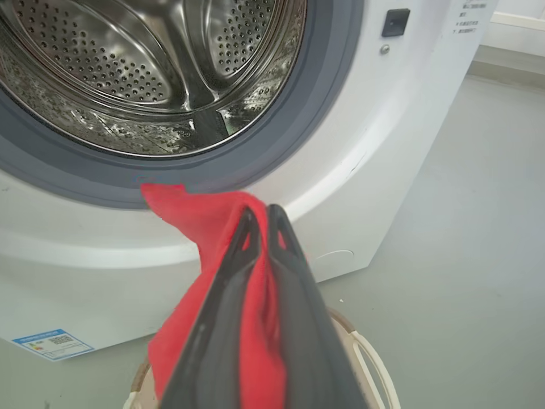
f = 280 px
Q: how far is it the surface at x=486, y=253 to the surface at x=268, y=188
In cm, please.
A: Approx. 58.0 cm.
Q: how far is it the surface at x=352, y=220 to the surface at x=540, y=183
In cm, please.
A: Approx. 74.4 cm.
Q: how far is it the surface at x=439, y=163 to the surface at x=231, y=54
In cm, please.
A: Approx. 67.5 cm.
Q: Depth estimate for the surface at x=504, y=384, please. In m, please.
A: Approx. 0.461 m.
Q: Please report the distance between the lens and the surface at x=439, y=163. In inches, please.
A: Approx. 33.3 in.
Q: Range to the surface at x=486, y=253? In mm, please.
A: Approx. 634 mm.
